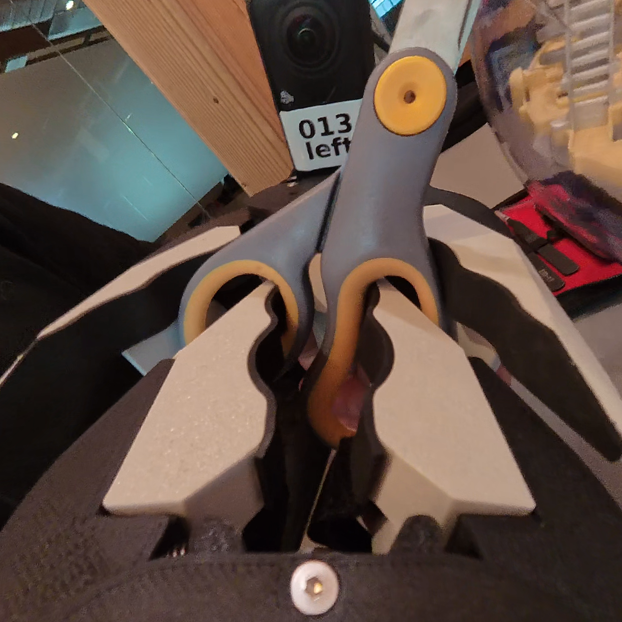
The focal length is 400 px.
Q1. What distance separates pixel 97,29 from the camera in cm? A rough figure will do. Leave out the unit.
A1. 360

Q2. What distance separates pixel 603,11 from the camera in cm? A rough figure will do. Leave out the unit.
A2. 9

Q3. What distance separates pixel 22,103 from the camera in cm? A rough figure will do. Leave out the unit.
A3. 246

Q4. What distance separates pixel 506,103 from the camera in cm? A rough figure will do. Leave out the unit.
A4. 13

